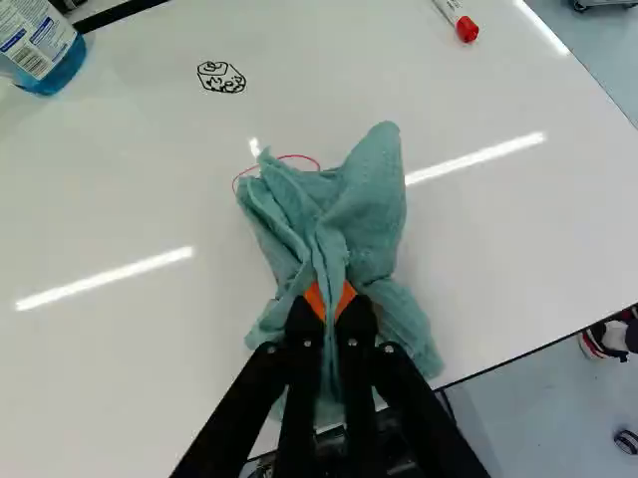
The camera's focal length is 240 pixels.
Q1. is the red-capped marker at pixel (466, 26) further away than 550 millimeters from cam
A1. No

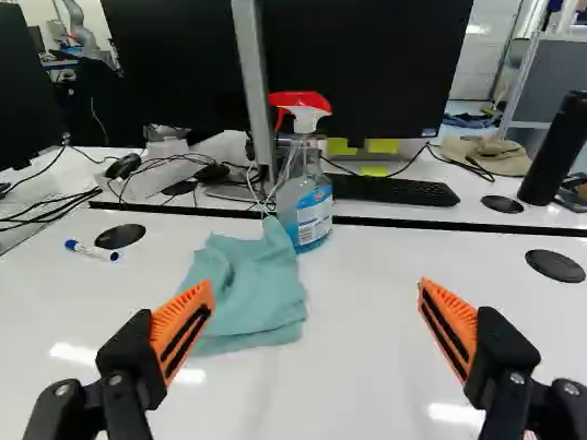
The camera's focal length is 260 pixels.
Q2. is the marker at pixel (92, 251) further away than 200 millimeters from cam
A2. Yes

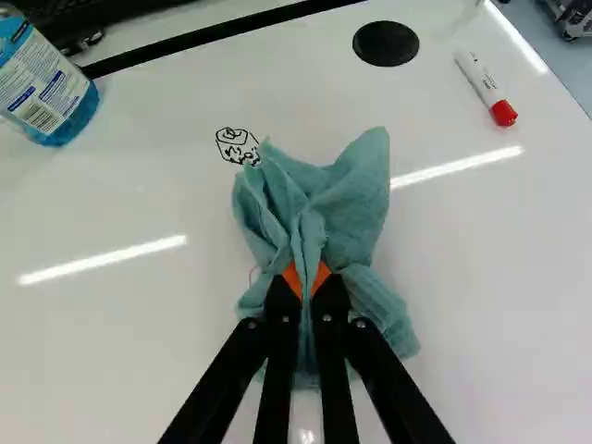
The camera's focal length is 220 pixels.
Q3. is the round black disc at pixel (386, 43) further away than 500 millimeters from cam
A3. No

